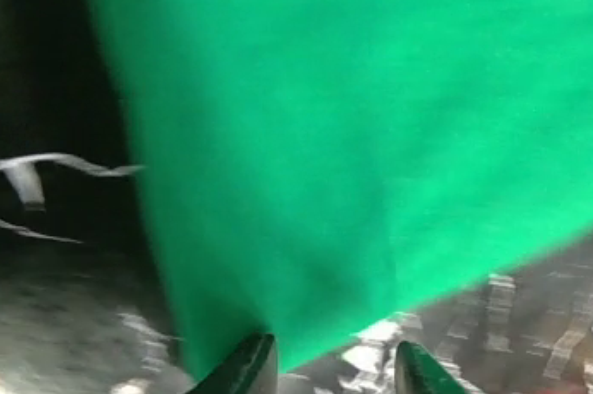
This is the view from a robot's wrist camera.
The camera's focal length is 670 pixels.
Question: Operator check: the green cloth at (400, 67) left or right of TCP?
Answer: Right

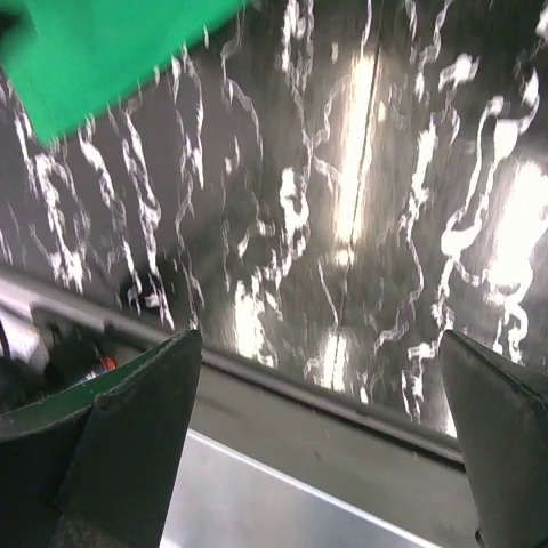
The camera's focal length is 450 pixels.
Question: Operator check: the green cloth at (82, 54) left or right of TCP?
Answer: Left

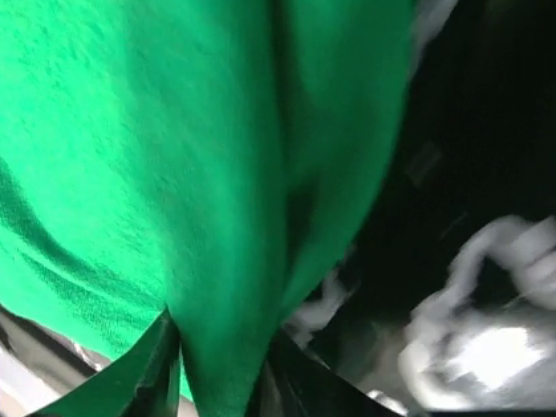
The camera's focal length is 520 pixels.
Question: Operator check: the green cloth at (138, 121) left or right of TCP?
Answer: Left

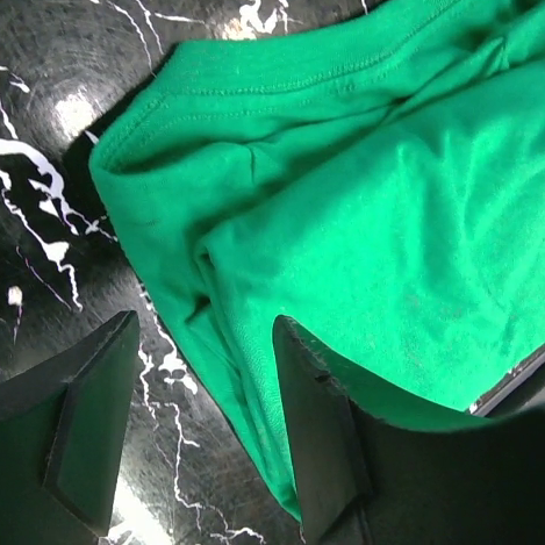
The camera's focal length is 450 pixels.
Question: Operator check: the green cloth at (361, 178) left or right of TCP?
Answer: Right

